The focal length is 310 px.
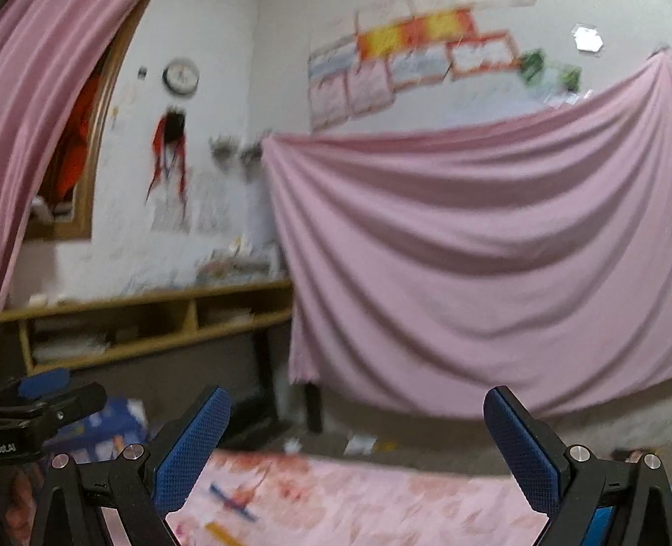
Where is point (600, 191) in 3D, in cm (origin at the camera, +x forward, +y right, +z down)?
(65.0, 80.3, -27.4)

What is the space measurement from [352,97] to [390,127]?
0.250 metres

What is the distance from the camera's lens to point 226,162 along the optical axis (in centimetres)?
138.2

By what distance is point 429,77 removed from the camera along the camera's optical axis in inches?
38.64

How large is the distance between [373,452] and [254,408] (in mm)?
614

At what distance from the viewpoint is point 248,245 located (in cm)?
126.2

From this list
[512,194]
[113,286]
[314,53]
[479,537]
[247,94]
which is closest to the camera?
[479,537]

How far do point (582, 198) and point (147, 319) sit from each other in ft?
4.843

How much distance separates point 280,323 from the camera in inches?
46.10

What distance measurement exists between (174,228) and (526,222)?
129.8 centimetres

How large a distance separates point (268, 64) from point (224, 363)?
1.635 m

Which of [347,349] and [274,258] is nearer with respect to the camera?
[347,349]

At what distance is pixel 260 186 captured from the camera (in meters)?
1.458

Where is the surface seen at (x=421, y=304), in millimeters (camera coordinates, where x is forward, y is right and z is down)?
(964, 277, 101)

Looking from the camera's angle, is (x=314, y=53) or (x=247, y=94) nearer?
(x=314, y=53)

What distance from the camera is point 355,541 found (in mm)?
191

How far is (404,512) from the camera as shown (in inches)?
8.60

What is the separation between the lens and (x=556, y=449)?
55 millimetres

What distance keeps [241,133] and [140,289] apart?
0.963 m

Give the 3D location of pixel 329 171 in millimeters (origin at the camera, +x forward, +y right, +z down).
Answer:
(1147, -30, -396)

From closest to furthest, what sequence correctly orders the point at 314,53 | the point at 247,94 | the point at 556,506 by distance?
the point at 556,506
the point at 314,53
the point at 247,94

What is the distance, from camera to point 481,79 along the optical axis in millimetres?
873

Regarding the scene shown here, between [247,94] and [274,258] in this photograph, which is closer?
[274,258]
